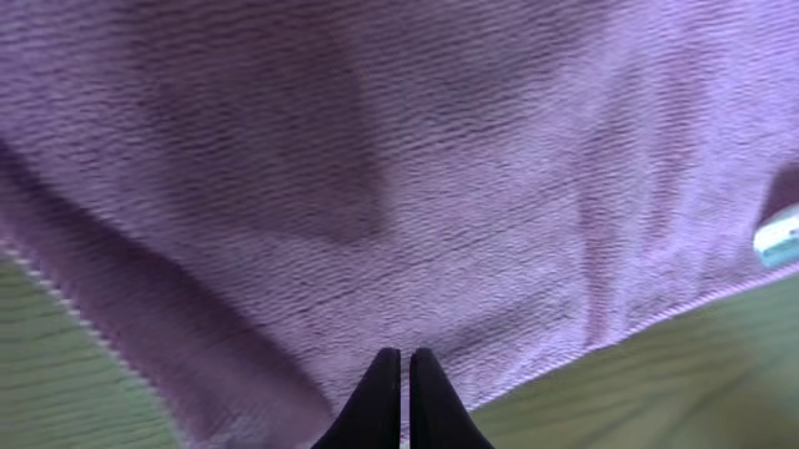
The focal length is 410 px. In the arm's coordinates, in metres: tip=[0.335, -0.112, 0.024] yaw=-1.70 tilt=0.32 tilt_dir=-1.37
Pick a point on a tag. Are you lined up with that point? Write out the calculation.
Tag: pixel (780, 237)
Where the gripper would land: (364, 292)
Error right in the image ≈ 0.180 m
Error up in the image ≈ 0.001 m
Image right, in the arm's axes = (cos(yaw), sin(yaw)) = (cos(-1.70), sin(-1.70)) = (-0.129, -0.992)
Image up, in the arm's axes = (-sin(yaw), cos(yaw)) = (0.992, -0.129)
Move = error right * image right + error up * image up = 0.180 * (-0.129, -0.992) + 0.001 * (0.992, -0.129) = (-0.022, -0.179) m
Goal = tip + move = (0.335, -0.112) + (-0.022, -0.179) = (0.313, -0.291) m
Distance to move = sqrt((-0.022)^2 + (-0.179)^2) = 0.180 m
Lined up (within 0.02 m)? 0.180 >= 0.02, so no
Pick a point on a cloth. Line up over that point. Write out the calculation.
Cloth: pixel (437, 162)
Where the gripper would land: (364, 292)
Error right in the image ≈ 0.022 m
Error up in the image ≈ 0.040 m
Image right, in the arm's axes = (cos(yaw), sin(yaw)) = (cos(-1.70), sin(-1.70)) = (-0.129, -0.992)
Image up, in the arm's axes = (-sin(yaw), cos(yaw)) = (0.992, -0.129)
Move = error right * image right + error up * image up = 0.022 * (-0.129, -0.992) + 0.040 * (0.992, -0.129) = (0.037, -0.027) m
Goal = tip + move = (0.335, -0.112) + (0.037, -0.027) = (0.372, -0.139) m
Distance to move = sqrt(0.037^2 + (-0.027)^2) = 0.046 m
Already lined up (within 0.02 m)? 0.046 >= 0.02, so no
